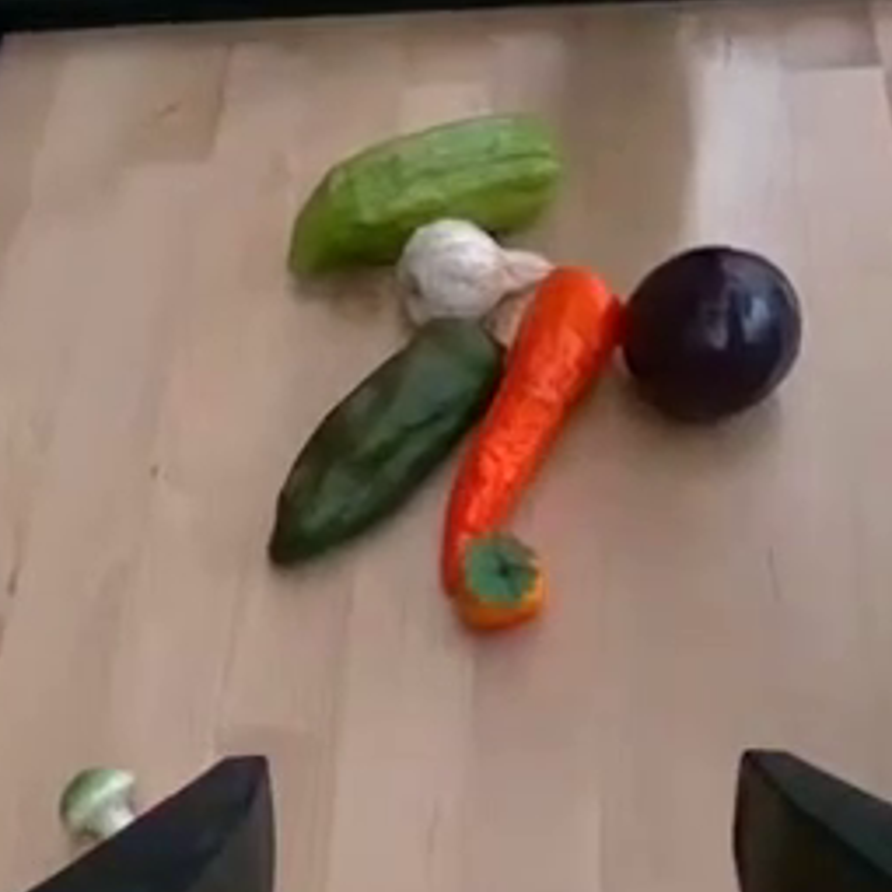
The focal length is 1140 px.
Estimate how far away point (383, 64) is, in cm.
59.9
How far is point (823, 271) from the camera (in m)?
0.501
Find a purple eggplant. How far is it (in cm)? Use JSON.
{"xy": [711, 341], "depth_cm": 43.4}
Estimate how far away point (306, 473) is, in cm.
44.9
